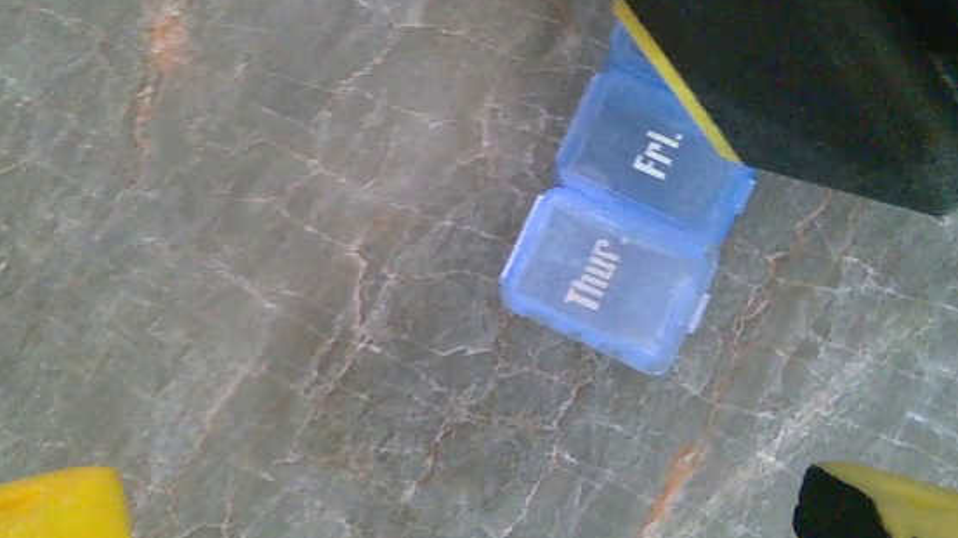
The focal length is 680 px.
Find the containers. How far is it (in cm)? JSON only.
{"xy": [630, 247], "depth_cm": 14.5}
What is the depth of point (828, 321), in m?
0.166
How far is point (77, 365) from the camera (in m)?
0.173
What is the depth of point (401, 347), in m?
0.170
